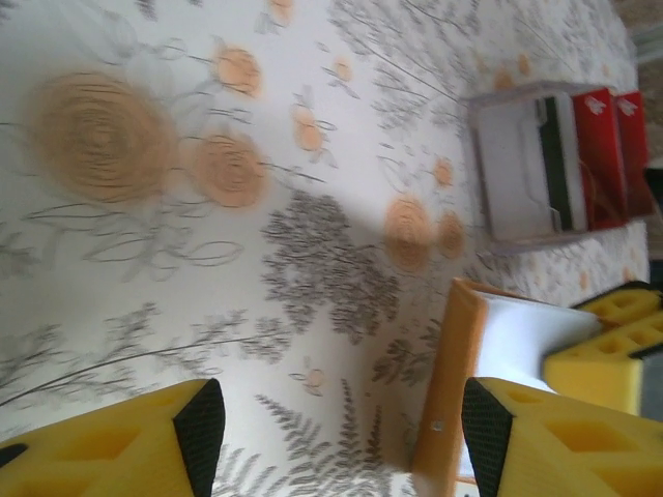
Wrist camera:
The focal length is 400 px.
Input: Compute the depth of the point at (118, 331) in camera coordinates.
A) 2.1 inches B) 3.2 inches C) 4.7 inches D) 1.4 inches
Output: C
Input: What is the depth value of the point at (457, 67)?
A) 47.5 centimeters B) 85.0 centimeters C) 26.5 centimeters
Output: C
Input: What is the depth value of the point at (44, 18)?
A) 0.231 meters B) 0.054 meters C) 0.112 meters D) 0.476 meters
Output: C
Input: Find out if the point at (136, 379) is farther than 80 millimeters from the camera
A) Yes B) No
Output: A
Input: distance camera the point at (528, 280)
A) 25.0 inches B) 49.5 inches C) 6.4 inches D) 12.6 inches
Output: D
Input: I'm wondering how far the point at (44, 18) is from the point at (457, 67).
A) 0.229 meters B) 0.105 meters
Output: A
